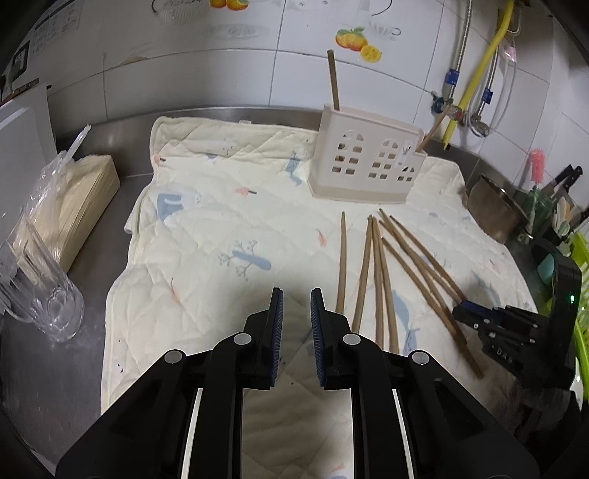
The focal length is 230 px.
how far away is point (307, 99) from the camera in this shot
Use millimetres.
369 mm.
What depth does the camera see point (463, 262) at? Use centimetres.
30.3 cm.
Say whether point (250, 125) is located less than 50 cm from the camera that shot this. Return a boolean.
True
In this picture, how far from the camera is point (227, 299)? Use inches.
8.3 in.
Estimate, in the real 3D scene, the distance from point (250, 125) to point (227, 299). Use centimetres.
27.9 cm.
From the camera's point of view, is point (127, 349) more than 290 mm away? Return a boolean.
False
